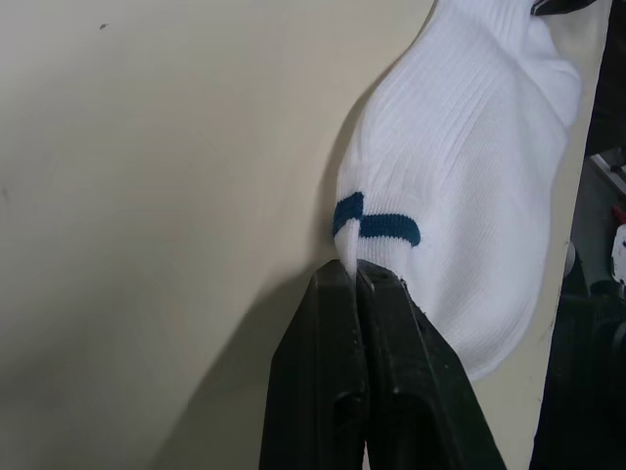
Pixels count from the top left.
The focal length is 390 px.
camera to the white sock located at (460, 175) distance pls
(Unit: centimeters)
That's 12.2 centimeters.
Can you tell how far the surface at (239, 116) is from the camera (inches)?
The depth is 3.9 inches.
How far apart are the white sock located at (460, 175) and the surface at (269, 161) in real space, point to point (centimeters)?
Best guess: 6.2 centimeters.
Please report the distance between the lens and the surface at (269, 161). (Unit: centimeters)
It's 10.0 centimeters away.
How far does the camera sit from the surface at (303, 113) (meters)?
That's 0.109 meters.
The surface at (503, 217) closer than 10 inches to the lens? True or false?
True
